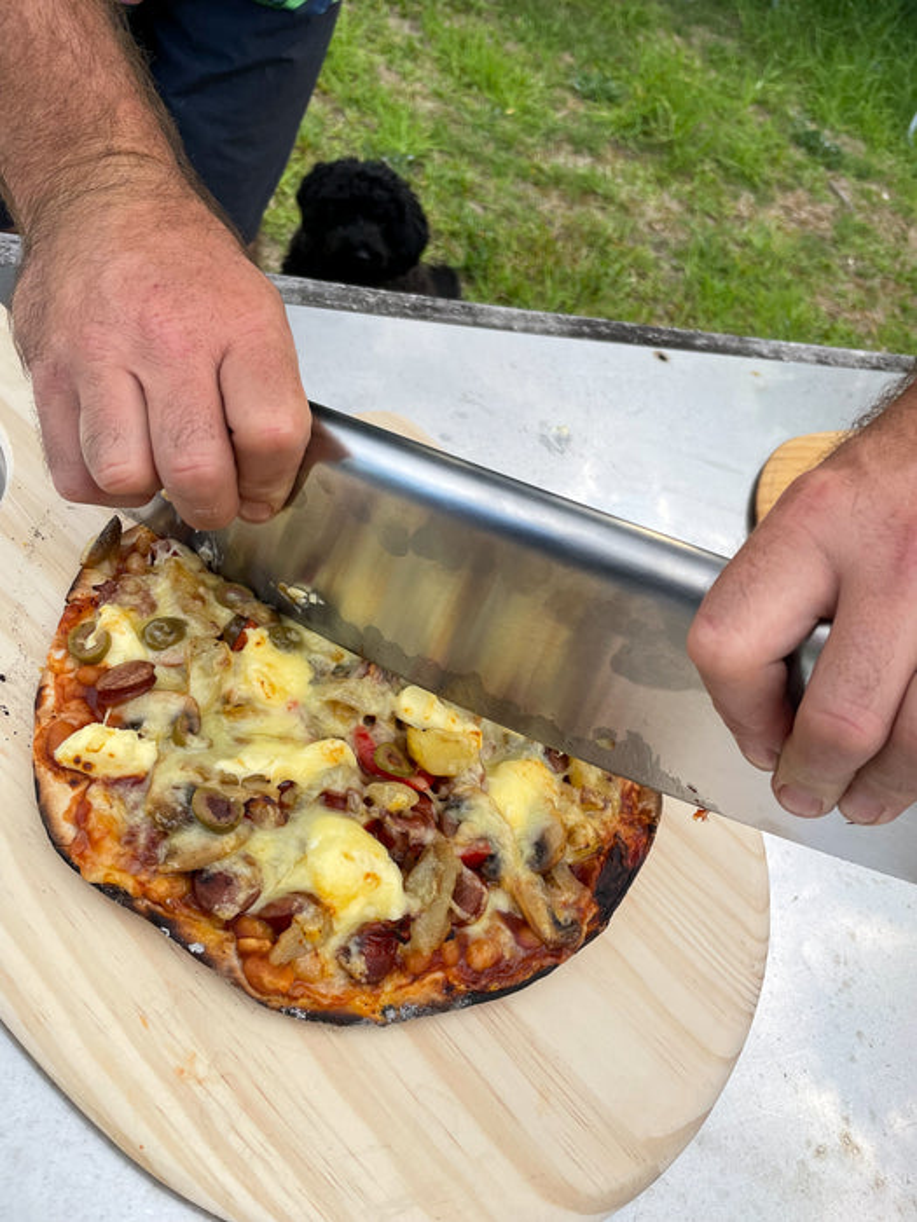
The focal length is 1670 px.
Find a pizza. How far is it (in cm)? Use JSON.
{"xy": [311, 800], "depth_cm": 65.3}
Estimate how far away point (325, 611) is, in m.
0.672
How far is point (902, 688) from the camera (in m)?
0.474
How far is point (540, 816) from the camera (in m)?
0.674
